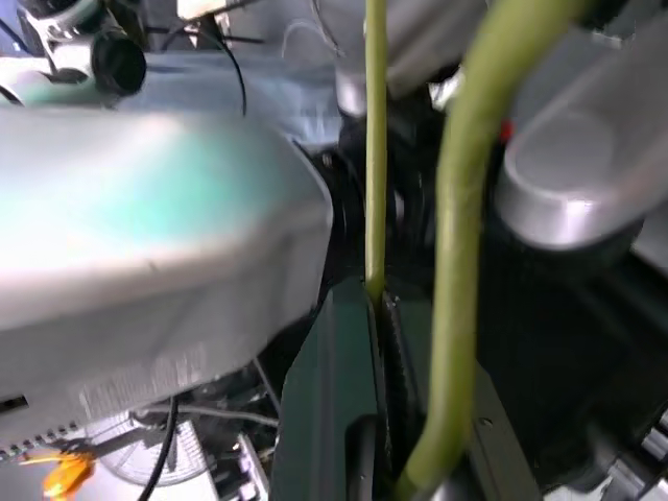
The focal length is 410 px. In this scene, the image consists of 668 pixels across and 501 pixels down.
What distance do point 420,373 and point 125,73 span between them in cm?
44.7

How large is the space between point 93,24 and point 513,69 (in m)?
0.456

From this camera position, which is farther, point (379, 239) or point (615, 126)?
point (615, 126)

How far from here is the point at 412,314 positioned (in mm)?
75

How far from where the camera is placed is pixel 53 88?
1.191 feet

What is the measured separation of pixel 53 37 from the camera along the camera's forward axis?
37.6 centimetres

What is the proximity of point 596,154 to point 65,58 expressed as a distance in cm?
45.3

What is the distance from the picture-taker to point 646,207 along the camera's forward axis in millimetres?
240

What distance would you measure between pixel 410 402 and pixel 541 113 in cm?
25.9

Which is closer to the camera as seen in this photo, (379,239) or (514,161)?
(379,239)

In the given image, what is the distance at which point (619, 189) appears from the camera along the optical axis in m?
0.230

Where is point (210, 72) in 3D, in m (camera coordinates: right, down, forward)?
(-0.259, -0.385, 0.866)

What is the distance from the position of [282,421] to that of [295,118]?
970 mm

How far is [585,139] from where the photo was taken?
0.789ft

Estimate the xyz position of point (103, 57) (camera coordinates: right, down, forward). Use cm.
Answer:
(-21.7, -18.6, 38.3)

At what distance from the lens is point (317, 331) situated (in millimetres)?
76

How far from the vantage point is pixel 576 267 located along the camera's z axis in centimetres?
27.0

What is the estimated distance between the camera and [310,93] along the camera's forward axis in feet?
3.156

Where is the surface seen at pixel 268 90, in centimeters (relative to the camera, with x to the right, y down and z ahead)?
(-14.3, -36.9, 92.5)

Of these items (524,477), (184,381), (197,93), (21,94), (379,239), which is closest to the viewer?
(524,477)

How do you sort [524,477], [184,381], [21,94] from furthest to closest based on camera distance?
[21,94], [184,381], [524,477]

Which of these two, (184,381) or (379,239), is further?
(184,381)

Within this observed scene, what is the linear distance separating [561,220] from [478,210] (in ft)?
0.719
